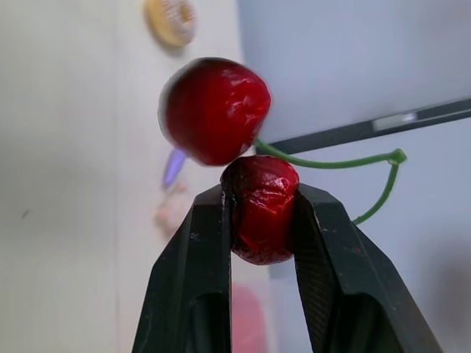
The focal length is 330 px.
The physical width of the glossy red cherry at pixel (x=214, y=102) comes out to 27 mm.
